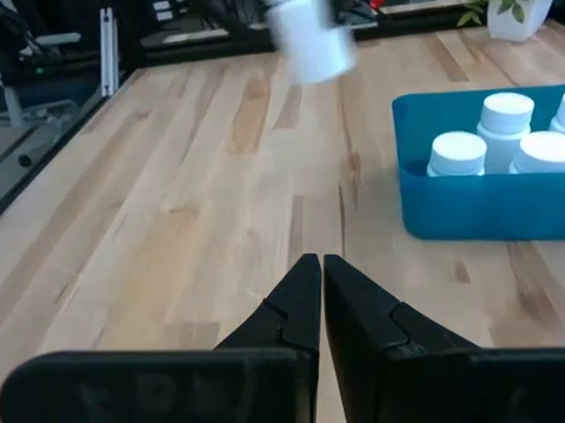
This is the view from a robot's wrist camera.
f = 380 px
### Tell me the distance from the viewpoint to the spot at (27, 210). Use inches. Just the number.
16.5

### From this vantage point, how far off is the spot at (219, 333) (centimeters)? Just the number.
27.2

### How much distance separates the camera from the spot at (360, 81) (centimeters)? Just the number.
54.0

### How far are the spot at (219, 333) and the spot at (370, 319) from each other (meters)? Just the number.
0.223

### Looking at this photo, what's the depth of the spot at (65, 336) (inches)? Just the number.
11.4

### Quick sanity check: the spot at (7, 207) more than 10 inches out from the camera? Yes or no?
yes

